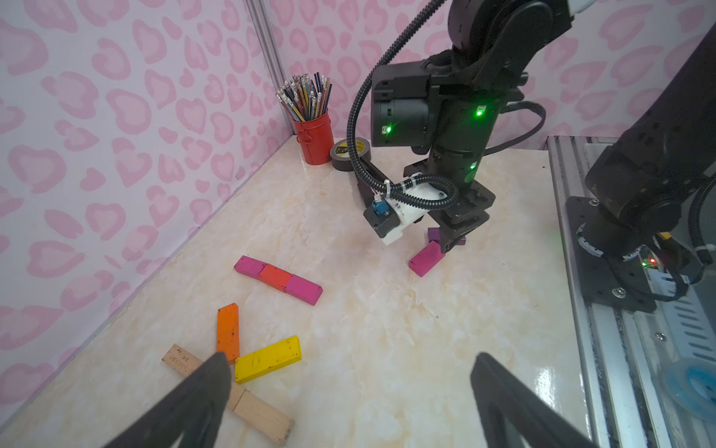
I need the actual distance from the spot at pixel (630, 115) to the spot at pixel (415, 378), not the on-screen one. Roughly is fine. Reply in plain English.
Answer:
Around 654 mm, point to point.
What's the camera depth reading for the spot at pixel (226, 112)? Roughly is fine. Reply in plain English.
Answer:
635 mm, roughly.
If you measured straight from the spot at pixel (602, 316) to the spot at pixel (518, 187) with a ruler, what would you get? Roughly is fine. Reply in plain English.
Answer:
Roughly 251 mm in a straight line.
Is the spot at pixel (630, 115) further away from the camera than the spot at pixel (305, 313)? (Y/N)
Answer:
Y
